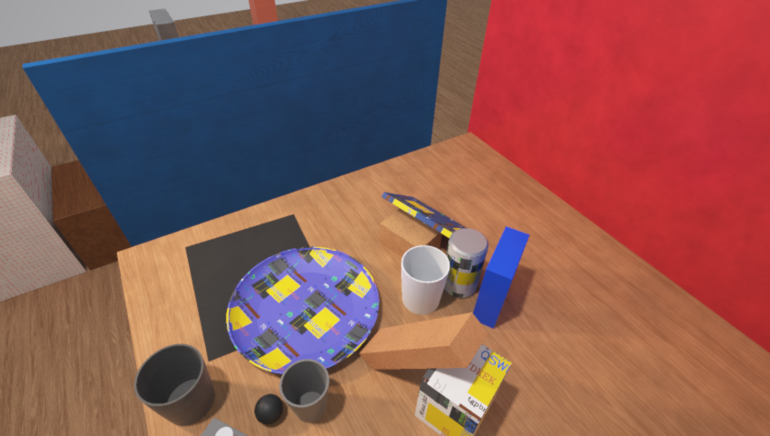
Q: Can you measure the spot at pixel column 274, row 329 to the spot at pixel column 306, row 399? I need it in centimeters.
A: 14
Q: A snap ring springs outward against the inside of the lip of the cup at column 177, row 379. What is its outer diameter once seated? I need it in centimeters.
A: 8
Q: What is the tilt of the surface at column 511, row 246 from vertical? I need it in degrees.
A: 90
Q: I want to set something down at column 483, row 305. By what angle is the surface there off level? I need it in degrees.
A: 90
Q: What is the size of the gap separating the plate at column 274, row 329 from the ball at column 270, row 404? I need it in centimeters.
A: 3
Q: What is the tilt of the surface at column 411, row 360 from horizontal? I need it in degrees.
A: 90
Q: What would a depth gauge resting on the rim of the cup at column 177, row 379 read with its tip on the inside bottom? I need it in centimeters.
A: 9
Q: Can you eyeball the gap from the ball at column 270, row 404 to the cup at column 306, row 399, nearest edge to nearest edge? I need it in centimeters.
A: 1
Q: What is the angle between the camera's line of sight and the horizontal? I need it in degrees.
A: 44
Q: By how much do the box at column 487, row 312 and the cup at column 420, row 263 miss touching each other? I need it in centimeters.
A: 6
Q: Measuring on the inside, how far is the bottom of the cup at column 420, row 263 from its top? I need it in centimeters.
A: 10
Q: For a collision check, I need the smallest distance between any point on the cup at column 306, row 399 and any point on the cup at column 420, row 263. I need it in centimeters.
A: 19
